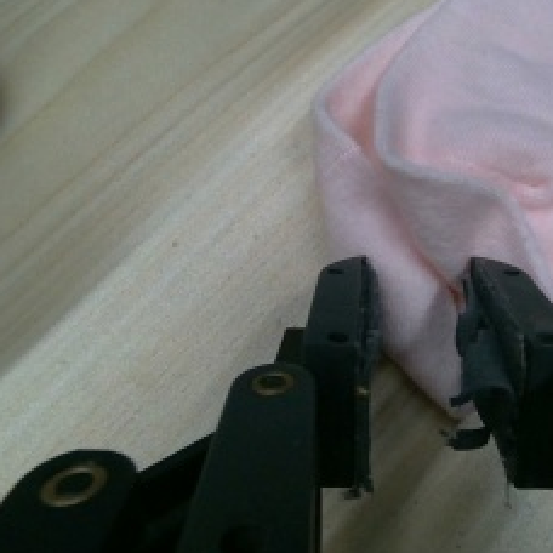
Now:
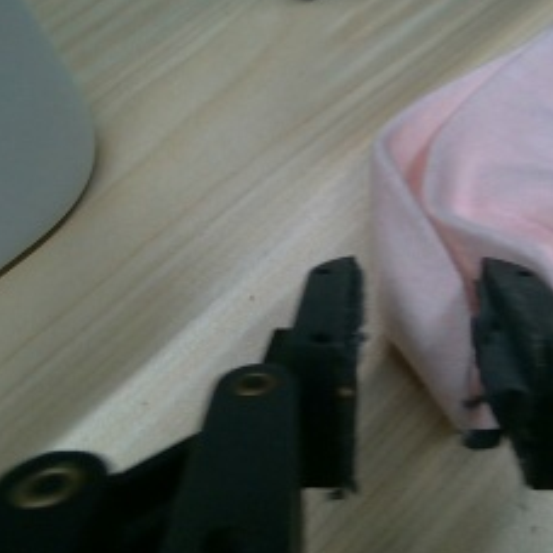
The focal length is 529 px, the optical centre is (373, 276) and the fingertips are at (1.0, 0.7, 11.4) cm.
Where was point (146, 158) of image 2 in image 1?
[53, 100]
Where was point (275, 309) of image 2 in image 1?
[200, 253]
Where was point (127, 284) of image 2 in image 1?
[39, 235]
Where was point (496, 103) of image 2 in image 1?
[443, 41]
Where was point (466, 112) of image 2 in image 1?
[413, 53]
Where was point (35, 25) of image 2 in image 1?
out of view
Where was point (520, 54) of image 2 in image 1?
out of view
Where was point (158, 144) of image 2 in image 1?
[66, 84]
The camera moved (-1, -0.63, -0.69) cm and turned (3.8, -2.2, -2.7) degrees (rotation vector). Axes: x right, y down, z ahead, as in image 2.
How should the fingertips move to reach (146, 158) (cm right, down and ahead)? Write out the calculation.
Match in image 1: (53, 100)
Lens distortion: small
Corrected for the turn = (53, 100) rotated by (-3.8, 2.2, 2.7) degrees = (94, 128)
Disparity in x = 94 - 146 = -52 px
Pixels from centre = 94 - 373 = -279 px
Depth = (focal length × move right - pixels from centre × move ahead) / disparity = (529 × (-1) - (-279) × (-0.69)) / (-52) = (-529 - 192.51) / (-52) = -721.51 / (-52) = 13.9 cm
Right of the camera = (x - centre x) × depth / focal length = (146 - 373) × 13.9 / 529 = -6.0 cm
Down from the camera = (y - centre y) × depth / focal length = (158 - 276) × 13.9 / 529 = -3.1 cm
From the fingertips = (right, down, depth) - fingertips = (-6.0, -3.1, 13.9) - (1.0, 0.7, 11.4) = (-7.0, -3.8, 2.5) cm
Between the fingers? no
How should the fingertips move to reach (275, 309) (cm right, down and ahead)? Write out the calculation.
Match in image 1: (200, 253)
Lens distortion: small
Corrected for the turn = (200, 253) rotated by (-3.8, 2.2, 2.7) degrees = (223, 281)
Disparity in x = 223 - 275 = -52 px
Pixels from centre = 223 - 373 = -150 px
Depth = (focal length × move right - pixels from centre × move ahead) / disparity = (529 × (-1) - (-150) × (-0.69)) / (-52) = (-529 - 103.5) / (-52) = -632.5 / (-52) = 12.2 cm
Right of the camera = (x - centre x) × depth / focal length = (275 - 373) × 12.2 / 529 = -2.3 cm
Down from the camera = (y - centre y) × depth / focal length = (309 - 276) × 12.2 / 529 = 0.8 cm
From the fingertips = (right, down, depth) - fingertips = (-2.3, 0.8, 12.2) - (1.0, 0.7, 11.4) = (-3.3, 0.1, 0.8) cm
Between the fingers? maybe
